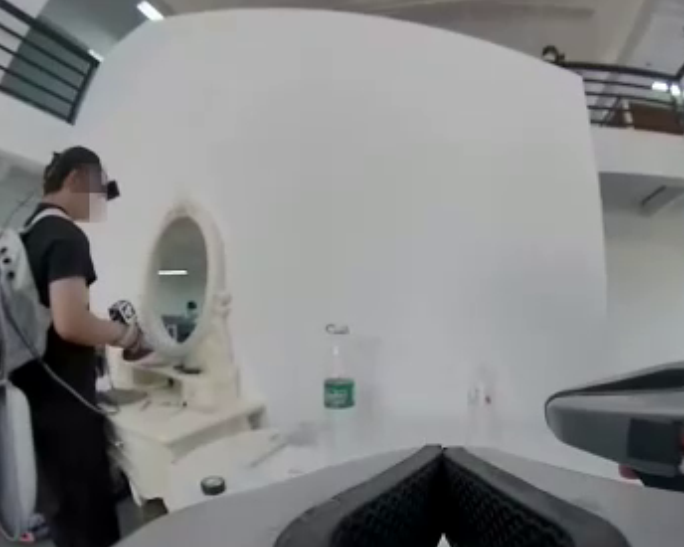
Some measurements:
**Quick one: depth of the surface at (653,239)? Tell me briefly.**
2.2 metres.

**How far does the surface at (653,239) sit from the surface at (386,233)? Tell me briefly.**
Around 3.4 metres, point to point.

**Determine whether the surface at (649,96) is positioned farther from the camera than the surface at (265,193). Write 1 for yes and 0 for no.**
1

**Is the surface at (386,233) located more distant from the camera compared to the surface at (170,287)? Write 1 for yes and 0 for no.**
0

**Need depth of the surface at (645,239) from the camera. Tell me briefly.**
About 2.2 metres from the camera.

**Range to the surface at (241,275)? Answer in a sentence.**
The depth is 1.2 metres.

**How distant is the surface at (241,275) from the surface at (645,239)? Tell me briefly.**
Around 3.8 metres, point to point.

